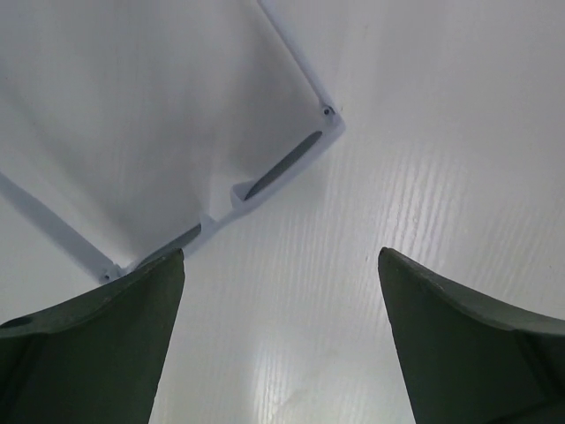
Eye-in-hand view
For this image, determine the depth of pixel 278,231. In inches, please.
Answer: Approximately 7.8 inches
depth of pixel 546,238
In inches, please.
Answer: Approximately 8.0 inches
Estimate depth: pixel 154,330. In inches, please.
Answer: Approximately 4.4 inches
